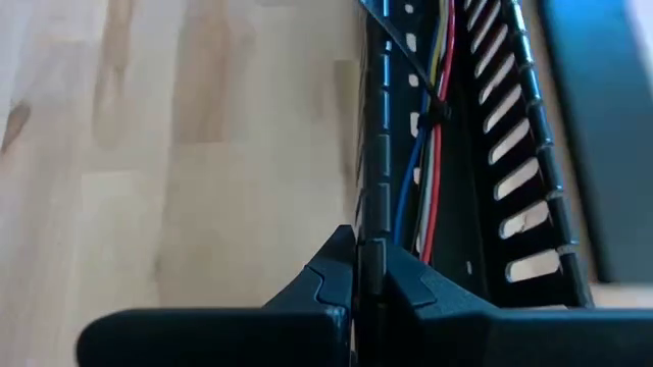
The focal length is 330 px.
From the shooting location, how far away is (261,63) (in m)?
0.195

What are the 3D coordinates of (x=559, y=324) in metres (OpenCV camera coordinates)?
(0.024, 0.014, 0.034)

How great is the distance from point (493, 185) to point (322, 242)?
0.276ft

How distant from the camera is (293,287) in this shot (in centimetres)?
6.4

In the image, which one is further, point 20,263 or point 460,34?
point 460,34

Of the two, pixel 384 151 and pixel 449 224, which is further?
pixel 449 224

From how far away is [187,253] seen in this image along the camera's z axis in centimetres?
16.2

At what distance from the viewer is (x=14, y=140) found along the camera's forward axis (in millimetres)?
178

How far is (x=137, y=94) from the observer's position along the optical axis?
0.188 metres

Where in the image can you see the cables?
(427, 153)

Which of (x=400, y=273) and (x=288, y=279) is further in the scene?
(x=288, y=279)

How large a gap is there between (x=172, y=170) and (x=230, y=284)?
6.8 cm

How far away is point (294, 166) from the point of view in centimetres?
17.6

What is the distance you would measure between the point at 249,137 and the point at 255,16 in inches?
3.27

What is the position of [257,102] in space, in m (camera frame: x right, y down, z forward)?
(-0.039, -0.047, 0.187)

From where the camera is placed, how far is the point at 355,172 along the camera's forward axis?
176mm

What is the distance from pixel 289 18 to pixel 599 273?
0.219 metres

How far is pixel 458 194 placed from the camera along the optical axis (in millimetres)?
159
